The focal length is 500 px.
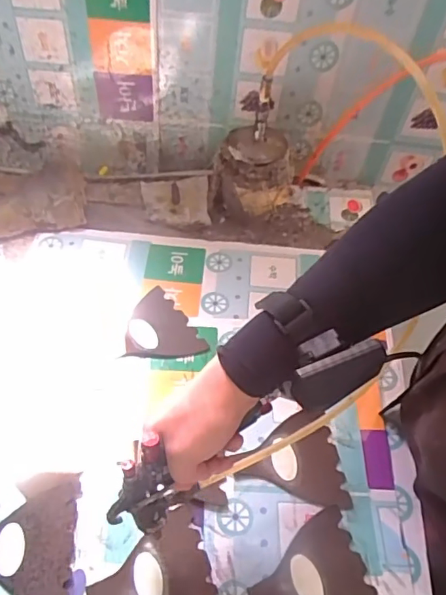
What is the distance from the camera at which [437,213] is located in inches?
15.19

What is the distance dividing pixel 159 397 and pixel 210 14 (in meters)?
0.488

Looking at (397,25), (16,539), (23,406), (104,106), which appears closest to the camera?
(16,539)

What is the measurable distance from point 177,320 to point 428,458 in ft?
1.135

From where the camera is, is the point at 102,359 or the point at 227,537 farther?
the point at 102,359

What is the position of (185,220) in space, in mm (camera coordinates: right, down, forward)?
(-59, -115, 792)

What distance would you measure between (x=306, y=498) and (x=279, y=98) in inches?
21.86

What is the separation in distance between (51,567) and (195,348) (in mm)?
304

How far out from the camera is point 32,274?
0.712 metres

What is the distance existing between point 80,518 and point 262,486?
0.657 ft

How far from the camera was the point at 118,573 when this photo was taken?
1.555 ft

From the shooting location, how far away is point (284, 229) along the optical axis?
798mm

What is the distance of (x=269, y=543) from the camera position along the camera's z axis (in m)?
0.508

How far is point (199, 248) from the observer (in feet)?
2.539

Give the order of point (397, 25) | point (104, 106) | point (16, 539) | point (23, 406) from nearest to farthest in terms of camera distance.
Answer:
point (16, 539)
point (23, 406)
point (397, 25)
point (104, 106)

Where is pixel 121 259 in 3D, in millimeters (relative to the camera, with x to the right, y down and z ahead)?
(-150, -54, 745)

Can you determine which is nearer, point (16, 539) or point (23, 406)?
point (16, 539)

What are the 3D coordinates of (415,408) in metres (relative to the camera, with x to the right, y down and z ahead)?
(0.193, 0.113, 0.511)

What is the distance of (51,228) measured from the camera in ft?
2.470

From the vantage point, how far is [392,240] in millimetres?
394

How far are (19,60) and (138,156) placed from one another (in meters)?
0.208

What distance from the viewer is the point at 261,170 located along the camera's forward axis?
2.377 ft

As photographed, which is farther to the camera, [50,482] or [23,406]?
[23,406]
